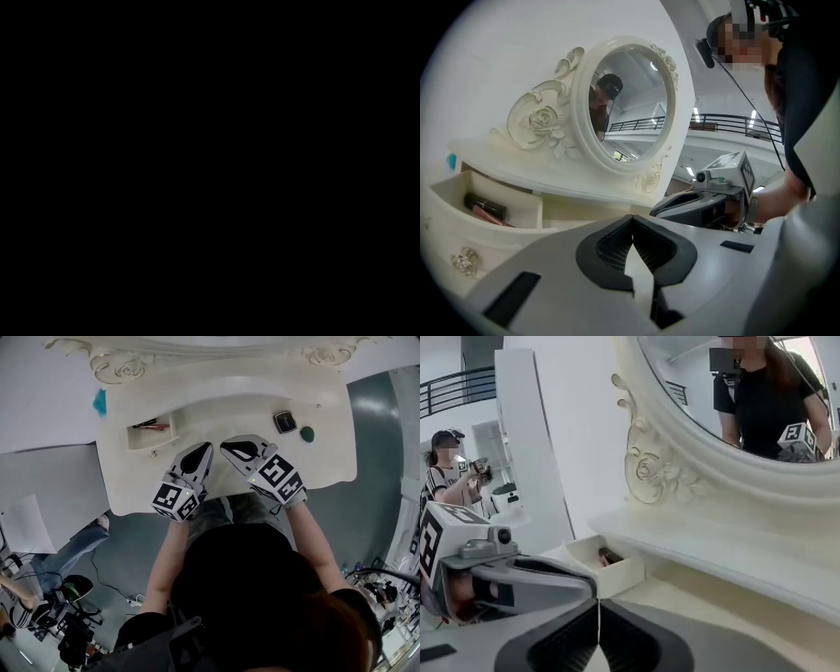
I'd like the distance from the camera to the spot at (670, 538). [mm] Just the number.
242
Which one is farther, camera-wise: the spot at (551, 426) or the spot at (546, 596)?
spot at (551, 426)
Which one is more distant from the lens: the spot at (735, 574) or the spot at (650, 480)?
spot at (650, 480)
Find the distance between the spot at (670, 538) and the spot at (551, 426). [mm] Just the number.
934
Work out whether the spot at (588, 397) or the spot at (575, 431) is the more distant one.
spot at (575, 431)
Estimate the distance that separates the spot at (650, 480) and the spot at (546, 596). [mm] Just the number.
286
